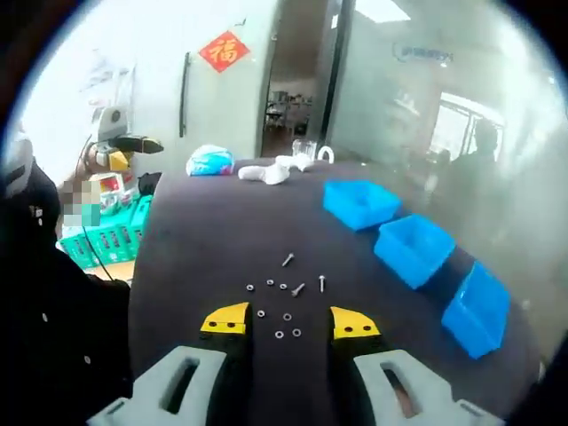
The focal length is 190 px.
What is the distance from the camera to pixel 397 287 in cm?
24.5

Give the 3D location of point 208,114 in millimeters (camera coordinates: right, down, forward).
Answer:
(-737, -888, 1310)

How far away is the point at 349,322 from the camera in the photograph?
8.3 cm

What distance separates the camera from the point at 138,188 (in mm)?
1106

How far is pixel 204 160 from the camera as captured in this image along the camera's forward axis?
47.5 cm

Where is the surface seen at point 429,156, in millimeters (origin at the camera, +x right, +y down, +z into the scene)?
(404, -186, 436)

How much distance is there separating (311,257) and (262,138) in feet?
5.204

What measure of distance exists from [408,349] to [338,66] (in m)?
0.963

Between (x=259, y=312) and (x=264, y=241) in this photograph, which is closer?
(x=259, y=312)

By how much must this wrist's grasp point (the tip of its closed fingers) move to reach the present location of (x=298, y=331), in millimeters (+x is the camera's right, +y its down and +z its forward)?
(-6, 69, 52)

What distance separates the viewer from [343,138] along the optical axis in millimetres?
751

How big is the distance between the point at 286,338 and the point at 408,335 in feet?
0.518

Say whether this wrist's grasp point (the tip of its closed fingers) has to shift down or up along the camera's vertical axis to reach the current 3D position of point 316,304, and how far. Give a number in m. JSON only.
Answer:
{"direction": "down", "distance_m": 0.051}

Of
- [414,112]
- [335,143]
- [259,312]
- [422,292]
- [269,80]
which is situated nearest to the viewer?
[259,312]

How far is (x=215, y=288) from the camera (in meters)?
0.210

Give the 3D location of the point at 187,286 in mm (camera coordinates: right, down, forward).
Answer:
(-137, 87, 203)

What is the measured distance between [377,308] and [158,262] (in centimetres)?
31.7

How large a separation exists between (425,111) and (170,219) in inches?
28.42

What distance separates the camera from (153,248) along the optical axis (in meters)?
0.240

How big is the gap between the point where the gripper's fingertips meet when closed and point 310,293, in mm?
107

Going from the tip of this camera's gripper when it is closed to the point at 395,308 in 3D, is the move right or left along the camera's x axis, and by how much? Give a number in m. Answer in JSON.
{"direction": "right", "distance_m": 0.129}

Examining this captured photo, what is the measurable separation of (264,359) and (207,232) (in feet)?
0.728

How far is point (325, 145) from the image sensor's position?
0.835 m

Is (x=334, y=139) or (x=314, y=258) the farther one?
(x=334, y=139)

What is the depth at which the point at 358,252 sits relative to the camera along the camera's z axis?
0.306 metres

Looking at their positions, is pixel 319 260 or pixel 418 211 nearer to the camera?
pixel 319 260

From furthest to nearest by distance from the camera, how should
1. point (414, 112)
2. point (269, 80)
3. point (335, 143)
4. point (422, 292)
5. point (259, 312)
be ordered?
point (269, 80) → point (335, 143) → point (414, 112) → point (422, 292) → point (259, 312)
